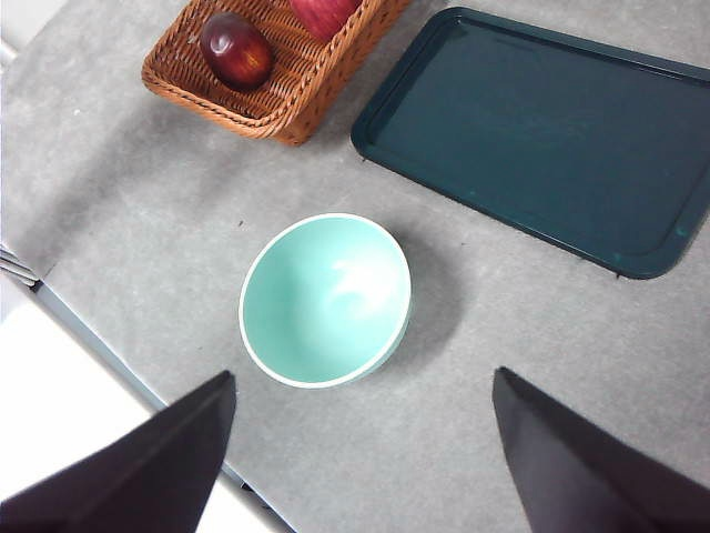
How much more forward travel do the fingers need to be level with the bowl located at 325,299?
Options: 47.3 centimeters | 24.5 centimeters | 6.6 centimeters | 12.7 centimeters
24.5 centimeters
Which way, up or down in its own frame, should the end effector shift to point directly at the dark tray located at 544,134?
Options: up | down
up
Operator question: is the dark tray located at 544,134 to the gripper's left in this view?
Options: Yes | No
No
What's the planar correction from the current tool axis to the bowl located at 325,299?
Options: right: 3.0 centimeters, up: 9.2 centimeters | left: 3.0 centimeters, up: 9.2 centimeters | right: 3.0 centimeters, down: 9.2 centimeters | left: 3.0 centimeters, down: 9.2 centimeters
left: 3.0 centimeters, down: 9.2 centimeters
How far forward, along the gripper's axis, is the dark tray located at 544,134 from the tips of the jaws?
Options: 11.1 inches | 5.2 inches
11.1 inches
